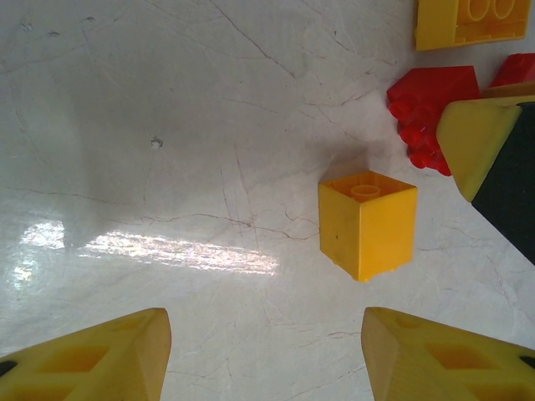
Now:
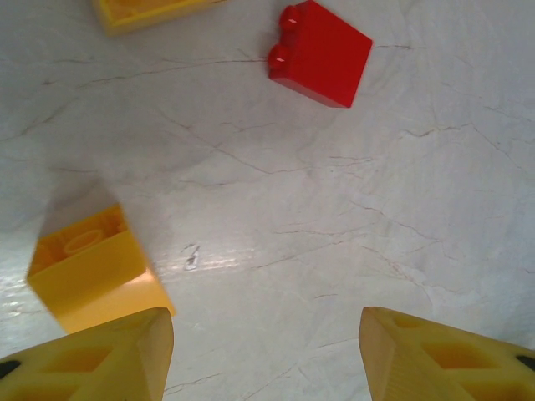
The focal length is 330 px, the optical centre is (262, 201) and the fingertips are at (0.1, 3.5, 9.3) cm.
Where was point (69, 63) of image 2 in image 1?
[383, 62]
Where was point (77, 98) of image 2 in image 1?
[377, 88]
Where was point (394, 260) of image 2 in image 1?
[501, 275]
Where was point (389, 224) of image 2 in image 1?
[507, 242]
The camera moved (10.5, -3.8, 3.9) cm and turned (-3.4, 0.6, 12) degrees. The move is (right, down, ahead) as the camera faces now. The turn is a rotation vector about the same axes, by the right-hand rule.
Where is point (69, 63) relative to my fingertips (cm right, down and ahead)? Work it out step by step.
Match in image 1: (383, 62)
Lens distortion: small
With the camera's turn undone = (383, 62) rotated by (3.4, -0.6, -12) degrees = (348, 16)
Shift in x = 348 - 69 = 279 px
Pixels from centre = 348 - 262 = 86 px
Depth = (focal length * move right - pixels from centre * move ahead) / shift = (330 * 10.5 - 86 * 3.9) / 279 = (3465 - 335.4) / 279 = 3129.6 / 279 = 11.2 cm
Right of the camera: about -6.7 cm
Down from the camera: about -4.8 cm
Offset = (right, down, depth) - fingertips = (-6.7, -4.8, 11.2) - (0.1, 3.5, 9.3) = (-6.8, -8.3, 1.9) cm
Between the fingers? no
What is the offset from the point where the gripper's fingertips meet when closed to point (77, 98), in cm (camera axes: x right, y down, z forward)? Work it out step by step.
Match in image 1: (377, 88)
Lens distortion: small
With the camera's turn undone = (377, 88) rotated by (3.4, -0.6, -12) degrees = (347, 44)
Shift in x = 347 - 77 = 270 px
Pixels from centre = 347 - 262 = 85 px
Depth = (focal length * move right - pixels from centre * move ahead) / shift = (330 * 10.5 - 85 * 3.9) / 270 = (3465 - 331.5) / 270 = 3133.5 / 270 = 11.6 cm
Right of the camera = (x - centre x) * depth / focal length = (77 - 262) * 11.6 / 330 = -6.5 cm
Down from the camera = (y - centre y) * depth / focal length = (98 - 201) * 11.6 / 330 = -3.6 cm
Offset = (right, down, depth) - fingertips = (-6.5, -3.6, 11.6) - (0.1, 3.5, 9.3) = (-6.6, -7.1, 2.3) cm
Between the fingers? no
